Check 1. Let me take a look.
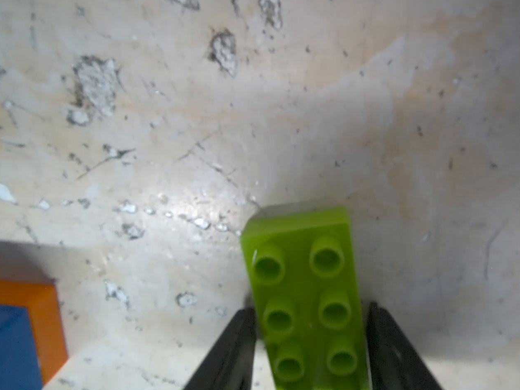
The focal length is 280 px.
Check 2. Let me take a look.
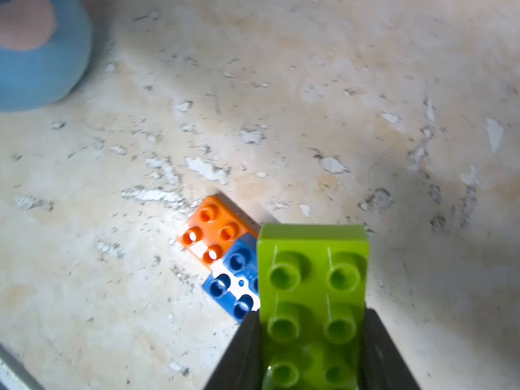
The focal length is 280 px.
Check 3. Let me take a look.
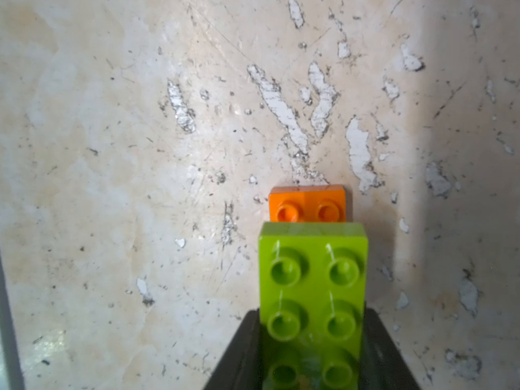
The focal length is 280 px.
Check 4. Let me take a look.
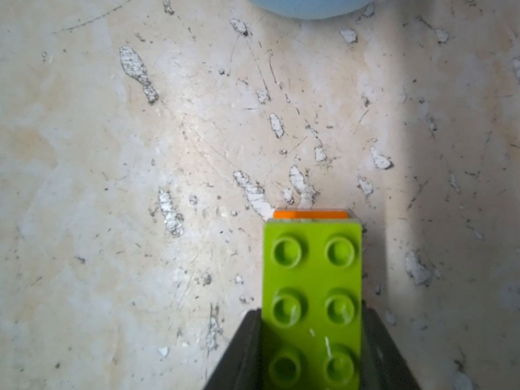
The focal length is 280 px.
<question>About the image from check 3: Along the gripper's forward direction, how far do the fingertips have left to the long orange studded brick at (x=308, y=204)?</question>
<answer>Roughly 33 mm.</answer>
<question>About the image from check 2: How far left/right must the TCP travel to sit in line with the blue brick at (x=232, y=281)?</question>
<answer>37 mm left.</answer>
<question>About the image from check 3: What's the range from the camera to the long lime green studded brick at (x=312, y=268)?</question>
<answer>Roughly 76 mm.</answer>
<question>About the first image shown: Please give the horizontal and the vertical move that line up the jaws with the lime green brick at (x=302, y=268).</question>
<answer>0 mm left; 31 mm up.</answer>
